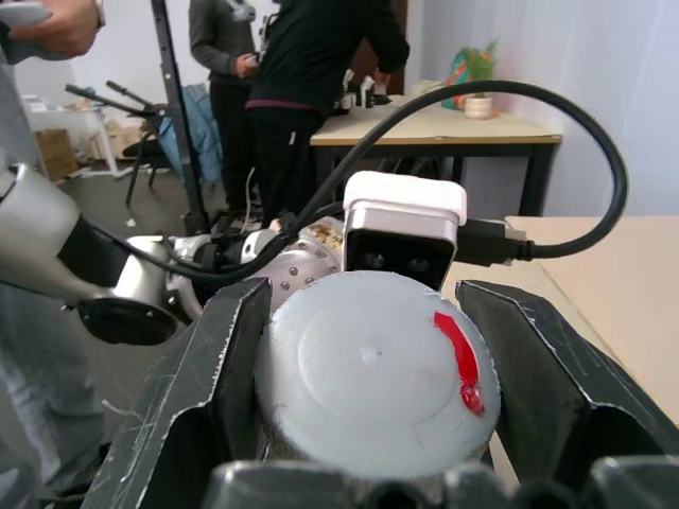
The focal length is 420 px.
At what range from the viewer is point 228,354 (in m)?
0.07

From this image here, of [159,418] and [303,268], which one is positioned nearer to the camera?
[159,418]

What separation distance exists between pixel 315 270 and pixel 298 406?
7.87 inches

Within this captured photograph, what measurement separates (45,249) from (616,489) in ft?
1.02

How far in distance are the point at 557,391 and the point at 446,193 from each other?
0.344ft

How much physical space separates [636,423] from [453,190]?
11.1 centimetres

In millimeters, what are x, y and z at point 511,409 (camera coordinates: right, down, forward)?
(32, 28, 75)

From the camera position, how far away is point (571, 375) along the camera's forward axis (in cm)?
6.1

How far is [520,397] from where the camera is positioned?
7.2 centimetres

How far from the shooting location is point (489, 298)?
0.283 feet

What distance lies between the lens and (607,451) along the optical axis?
0.202 ft

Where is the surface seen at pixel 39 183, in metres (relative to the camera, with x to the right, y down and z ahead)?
(-0.192, -0.047, 0.273)

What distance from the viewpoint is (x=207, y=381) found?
0.06 meters

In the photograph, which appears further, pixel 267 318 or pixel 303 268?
pixel 303 268

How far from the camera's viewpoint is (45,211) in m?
0.27

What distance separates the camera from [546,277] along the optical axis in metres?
0.54

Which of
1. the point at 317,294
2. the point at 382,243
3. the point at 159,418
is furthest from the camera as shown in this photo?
the point at 382,243

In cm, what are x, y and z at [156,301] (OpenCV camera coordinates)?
(-12.4, 3.3, 29.5)

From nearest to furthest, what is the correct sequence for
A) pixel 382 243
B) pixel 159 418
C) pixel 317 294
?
pixel 159 418, pixel 317 294, pixel 382 243

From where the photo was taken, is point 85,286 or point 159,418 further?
point 85,286

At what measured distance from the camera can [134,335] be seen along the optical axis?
1.022 ft

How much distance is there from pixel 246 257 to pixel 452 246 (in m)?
0.17

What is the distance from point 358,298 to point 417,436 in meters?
0.03
